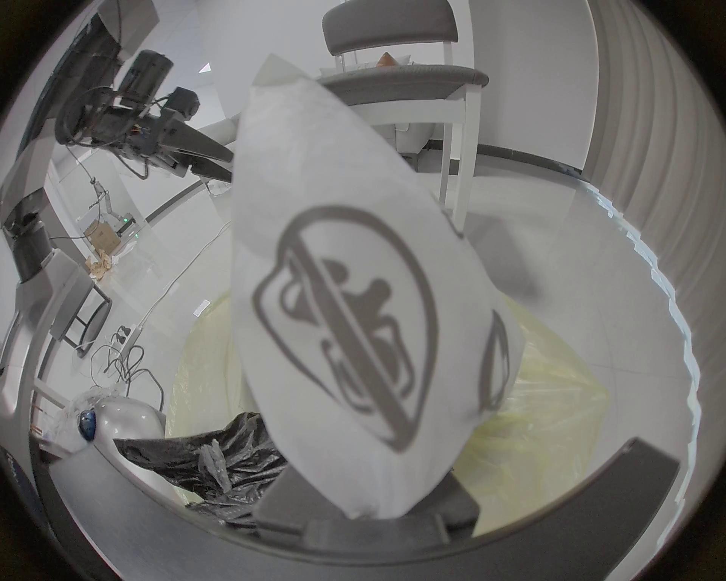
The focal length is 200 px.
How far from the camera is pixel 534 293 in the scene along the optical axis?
41.5 centimetres

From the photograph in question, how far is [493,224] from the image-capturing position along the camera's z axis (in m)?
0.63

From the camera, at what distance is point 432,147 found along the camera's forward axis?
4.791 feet

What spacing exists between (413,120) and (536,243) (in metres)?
0.60

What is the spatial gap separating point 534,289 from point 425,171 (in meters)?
0.97

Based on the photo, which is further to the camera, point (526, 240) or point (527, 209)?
point (527, 209)

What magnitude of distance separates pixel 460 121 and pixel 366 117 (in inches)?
6.43

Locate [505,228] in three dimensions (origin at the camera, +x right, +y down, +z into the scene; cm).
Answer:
(52.3, -23.3, 60.8)

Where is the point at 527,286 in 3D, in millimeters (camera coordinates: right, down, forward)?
(440, -14, 433)

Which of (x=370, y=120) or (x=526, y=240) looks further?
(x=526, y=240)

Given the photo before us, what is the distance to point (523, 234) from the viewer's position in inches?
22.62

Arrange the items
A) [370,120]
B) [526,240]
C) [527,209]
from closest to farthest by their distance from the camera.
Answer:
1. [370,120]
2. [526,240]
3. [527,209]

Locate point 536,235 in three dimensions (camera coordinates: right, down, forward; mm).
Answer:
(639, -206, 562)

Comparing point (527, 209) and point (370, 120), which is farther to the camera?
point (527, 209)

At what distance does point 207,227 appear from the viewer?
1.01 meters

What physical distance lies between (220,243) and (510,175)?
175.5cm

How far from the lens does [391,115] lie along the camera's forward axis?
0.875 feet

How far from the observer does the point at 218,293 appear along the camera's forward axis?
1.951 ft

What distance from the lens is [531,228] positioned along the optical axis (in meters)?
0.59

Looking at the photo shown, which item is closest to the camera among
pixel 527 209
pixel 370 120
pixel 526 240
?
pixel 370 120

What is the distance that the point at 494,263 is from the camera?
50.3cm

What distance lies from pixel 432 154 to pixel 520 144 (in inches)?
30.68

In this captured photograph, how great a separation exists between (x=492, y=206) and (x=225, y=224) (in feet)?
4.52
